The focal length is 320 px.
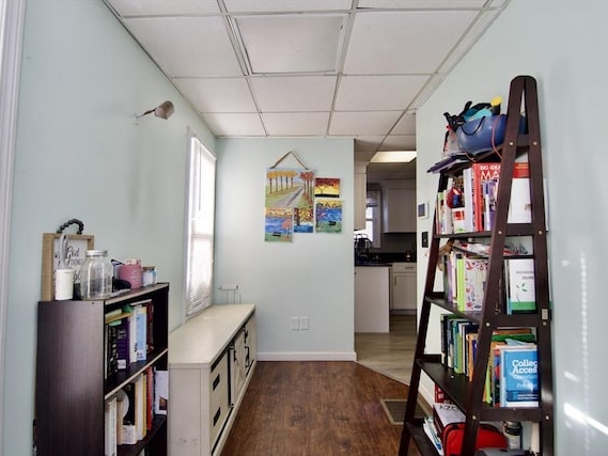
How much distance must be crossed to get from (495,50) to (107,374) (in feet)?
8.21

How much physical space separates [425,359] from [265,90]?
2.23 metres

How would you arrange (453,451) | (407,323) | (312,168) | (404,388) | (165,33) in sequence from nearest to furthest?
(453,451), (165,33), (404,388), (312,168), (407,323)

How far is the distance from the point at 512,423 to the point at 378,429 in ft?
3.41

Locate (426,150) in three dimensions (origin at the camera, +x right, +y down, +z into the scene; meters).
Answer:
(1.04, -0.66, 2.74)

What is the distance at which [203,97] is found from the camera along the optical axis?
2.66 metres

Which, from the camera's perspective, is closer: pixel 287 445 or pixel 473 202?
pixel 473 202

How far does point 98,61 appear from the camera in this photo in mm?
1527

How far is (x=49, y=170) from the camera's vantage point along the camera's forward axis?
1227 mm

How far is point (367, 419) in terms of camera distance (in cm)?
244

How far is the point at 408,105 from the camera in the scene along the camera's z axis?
2.81 meters

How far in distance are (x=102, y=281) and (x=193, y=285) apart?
169 cm

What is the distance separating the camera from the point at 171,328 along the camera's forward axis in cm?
245

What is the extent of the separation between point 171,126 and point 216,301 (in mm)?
2018

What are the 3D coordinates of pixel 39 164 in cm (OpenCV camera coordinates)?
(-101, -24, 118)

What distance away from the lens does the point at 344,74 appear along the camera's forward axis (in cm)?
228

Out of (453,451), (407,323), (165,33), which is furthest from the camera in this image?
(407,323)

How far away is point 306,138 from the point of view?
3.71 m

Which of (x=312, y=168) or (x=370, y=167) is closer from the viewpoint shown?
(x=312, y=168)

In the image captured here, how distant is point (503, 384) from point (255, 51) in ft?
7.38

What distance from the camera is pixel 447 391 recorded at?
1.51 m

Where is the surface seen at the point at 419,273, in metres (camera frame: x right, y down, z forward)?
(1.04, 0.42, 2.92)

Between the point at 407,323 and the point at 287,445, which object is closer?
the point at 287,445
